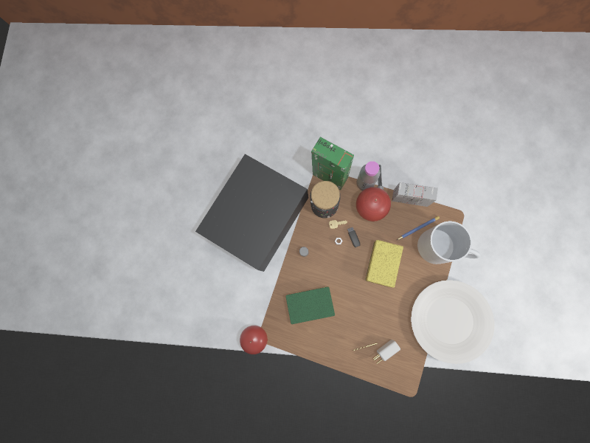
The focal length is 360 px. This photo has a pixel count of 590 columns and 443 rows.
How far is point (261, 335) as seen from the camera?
0.803 m

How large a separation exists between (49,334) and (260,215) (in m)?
1.323

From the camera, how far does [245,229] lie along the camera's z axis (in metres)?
0.810

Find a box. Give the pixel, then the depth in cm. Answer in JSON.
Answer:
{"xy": [414, 194], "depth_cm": 81.4}

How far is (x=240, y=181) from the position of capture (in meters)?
0.830

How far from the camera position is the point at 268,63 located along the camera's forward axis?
973mm

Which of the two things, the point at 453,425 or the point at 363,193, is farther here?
the point at 453,425

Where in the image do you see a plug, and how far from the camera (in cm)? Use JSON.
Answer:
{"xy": [387, 351], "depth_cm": 79.2}

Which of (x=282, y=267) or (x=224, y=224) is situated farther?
(x=282, y=267)

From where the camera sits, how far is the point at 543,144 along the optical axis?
34.87 inches

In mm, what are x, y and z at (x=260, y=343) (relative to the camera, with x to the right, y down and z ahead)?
(-76, 270, 797)

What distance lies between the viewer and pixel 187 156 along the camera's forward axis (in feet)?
3.090

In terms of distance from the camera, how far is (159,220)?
917 millimetres

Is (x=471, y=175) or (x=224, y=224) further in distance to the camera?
(x=471, y=175)

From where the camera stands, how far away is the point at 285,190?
2.688 ft

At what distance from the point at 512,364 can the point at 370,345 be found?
314mm

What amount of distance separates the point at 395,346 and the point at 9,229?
1008mm

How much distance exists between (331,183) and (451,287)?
368mm

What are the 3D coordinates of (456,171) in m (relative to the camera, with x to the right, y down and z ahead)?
(0.399, -0.123, 0.888)
